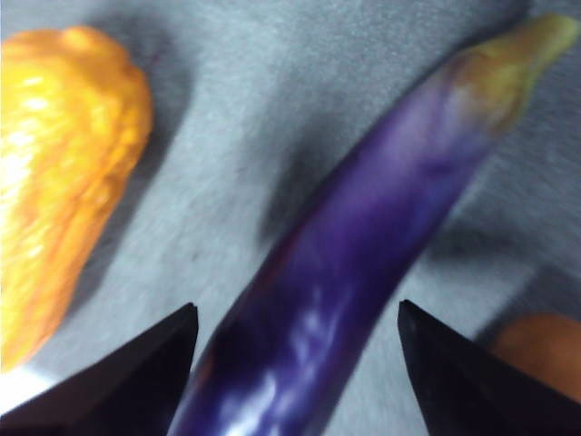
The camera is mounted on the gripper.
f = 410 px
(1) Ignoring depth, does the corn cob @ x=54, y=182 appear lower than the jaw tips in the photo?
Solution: No.
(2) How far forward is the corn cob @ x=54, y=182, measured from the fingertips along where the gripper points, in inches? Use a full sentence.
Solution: Along the tool axis, the corn cob @ x=54, y=182 sits beyond the tool tip by 0.5 in.
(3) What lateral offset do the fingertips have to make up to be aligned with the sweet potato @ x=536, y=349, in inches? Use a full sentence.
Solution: Centering the tool tip on the sweet potato @ x=536, y=349 calls for a sideways translation of 2.7 in right.
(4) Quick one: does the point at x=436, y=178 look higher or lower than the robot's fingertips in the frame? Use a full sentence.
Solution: The point at x=436, y=178 is higher in the frame.
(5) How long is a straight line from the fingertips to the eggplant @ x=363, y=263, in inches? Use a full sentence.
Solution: The Euclidean distance from the gripper fingertips to the eggplant @ x=363, y=263 is 1.0 in.
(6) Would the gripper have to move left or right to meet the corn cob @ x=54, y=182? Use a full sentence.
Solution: Aligning the TCP with the corn cob @ x=54, y=182 requires a shift to the left.
